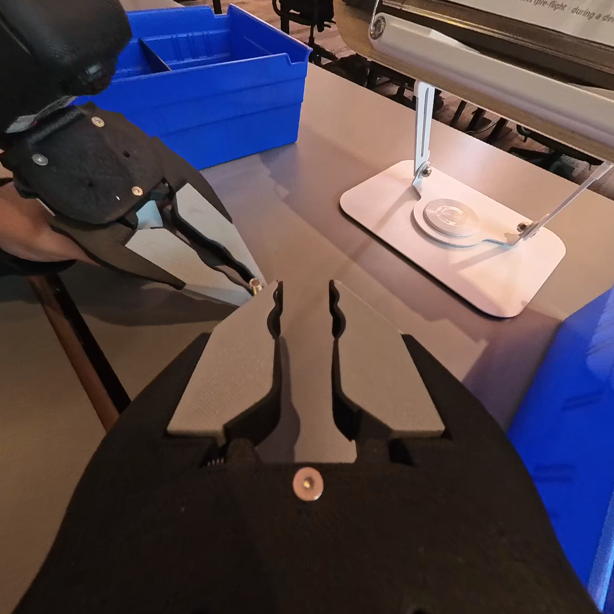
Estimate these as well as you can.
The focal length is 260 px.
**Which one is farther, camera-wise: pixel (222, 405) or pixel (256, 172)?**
pixel (256, 172)

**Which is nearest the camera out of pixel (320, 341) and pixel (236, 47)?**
pixel (320, 341)

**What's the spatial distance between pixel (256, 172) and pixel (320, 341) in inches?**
9.9 in

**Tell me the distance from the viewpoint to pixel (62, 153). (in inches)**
5.5 in

